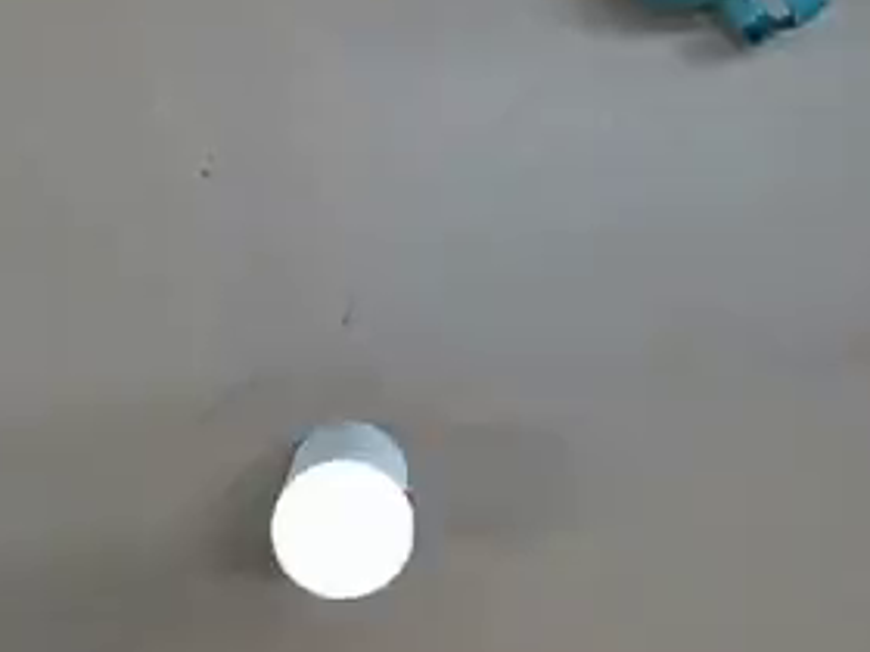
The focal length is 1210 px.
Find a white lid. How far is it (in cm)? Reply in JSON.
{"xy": [343, 526], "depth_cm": 48.2}
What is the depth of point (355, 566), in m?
0.48
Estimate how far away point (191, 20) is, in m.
0.58
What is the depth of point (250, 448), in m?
0.60
